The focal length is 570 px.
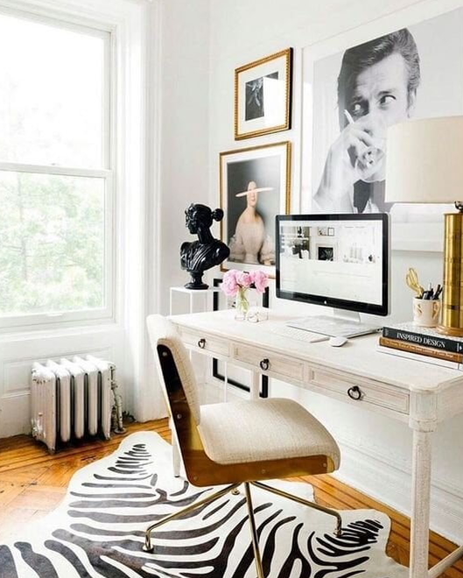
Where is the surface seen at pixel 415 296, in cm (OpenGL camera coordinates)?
(72, -3, -224)

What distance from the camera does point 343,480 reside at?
276 centimetres

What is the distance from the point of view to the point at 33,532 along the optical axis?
2.25 m

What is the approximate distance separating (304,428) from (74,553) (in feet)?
3.15

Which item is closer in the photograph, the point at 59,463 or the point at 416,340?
the point at 416,340

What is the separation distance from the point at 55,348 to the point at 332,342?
1984 millimetres

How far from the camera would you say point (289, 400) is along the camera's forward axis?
237 cm

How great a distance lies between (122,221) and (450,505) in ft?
7.98

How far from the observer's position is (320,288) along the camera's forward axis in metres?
2.49

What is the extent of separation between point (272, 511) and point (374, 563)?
19.6 inches

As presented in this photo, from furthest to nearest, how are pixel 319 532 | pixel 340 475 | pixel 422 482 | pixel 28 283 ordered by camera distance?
pixel 28 283 → pixel 340 475 → pixel 319 532 → pixel 422 482

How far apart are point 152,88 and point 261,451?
2355mm

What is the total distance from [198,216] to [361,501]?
1.65m

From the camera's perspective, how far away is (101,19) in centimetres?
348

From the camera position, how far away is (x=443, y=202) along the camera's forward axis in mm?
1778

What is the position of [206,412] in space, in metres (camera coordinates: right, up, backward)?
(-0.09, -0.47, -2.22)

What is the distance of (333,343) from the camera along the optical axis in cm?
207

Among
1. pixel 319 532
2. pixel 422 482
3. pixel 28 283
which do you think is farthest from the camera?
pixel 28 283

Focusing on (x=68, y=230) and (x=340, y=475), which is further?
(x=68, y=230)

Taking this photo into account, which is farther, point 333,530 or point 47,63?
point 47,63

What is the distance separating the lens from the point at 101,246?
3.68 meters

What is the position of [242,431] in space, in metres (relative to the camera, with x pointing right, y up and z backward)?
(0.04, -0.50, -2.02)

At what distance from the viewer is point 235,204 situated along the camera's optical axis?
3.41 m
